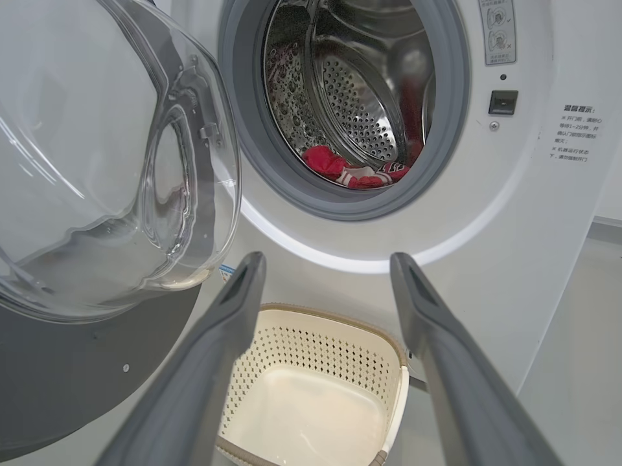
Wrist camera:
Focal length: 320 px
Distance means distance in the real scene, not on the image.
measured distance point [505, 283] to point [245, 44]	40.5 cm
point [271, 172] depth (from camera)	45.3 cm
farther one between point [370, 271] and point [492, 263]	Point [370, 271]
point [326, 296] depth from viewpoint	49.4 cm
